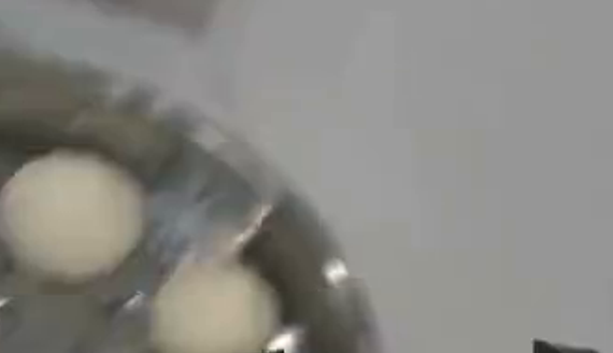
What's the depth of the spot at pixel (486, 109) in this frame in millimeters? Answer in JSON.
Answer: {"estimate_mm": 511}
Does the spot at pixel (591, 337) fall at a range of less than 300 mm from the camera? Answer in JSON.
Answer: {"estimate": false}
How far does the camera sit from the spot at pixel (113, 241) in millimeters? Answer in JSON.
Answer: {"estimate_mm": 350}
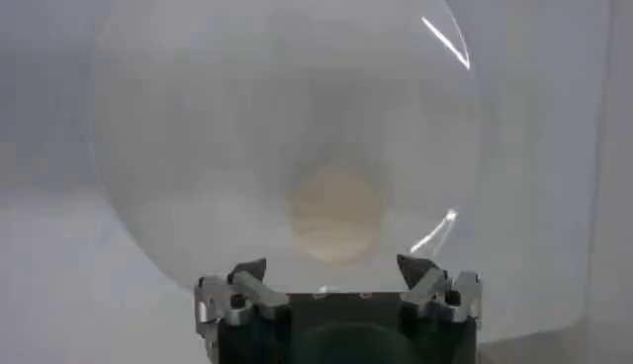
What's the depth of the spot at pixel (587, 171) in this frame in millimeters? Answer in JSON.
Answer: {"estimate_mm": 368}
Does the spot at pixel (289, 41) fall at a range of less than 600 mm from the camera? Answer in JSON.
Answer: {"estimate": true}
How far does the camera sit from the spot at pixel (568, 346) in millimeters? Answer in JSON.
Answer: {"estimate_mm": 406}
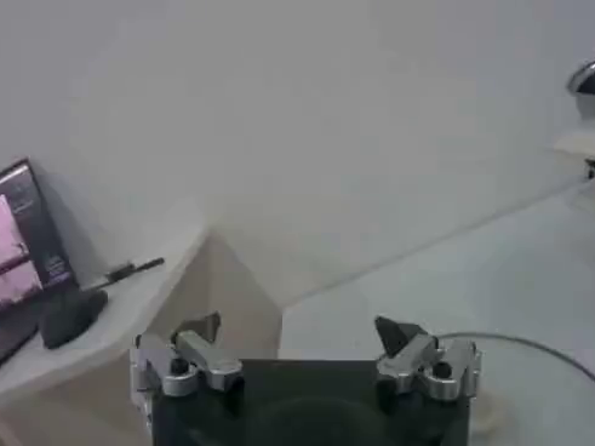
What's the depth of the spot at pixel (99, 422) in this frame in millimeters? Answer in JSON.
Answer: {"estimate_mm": 828}
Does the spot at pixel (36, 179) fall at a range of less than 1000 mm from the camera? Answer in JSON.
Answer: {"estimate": true}
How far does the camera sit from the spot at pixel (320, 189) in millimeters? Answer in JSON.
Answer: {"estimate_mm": 679}
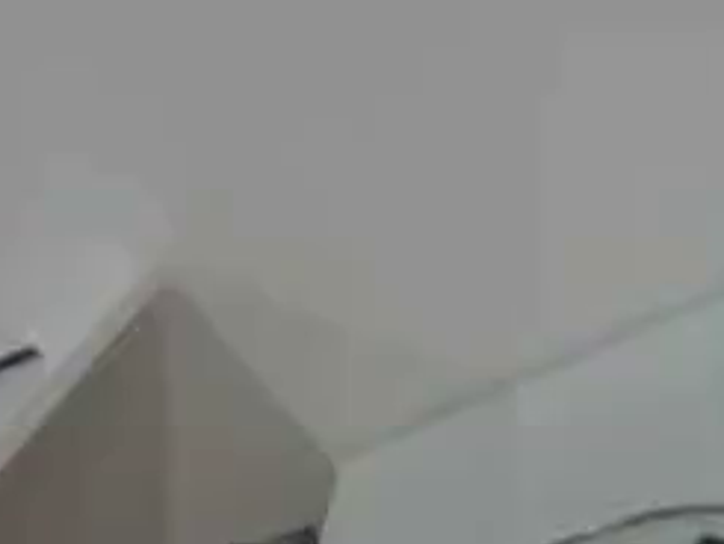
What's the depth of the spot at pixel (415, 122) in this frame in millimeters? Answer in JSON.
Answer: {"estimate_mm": 698}
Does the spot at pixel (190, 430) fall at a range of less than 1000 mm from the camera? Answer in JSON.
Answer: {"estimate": true}
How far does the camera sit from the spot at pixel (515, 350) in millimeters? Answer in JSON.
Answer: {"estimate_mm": 748}
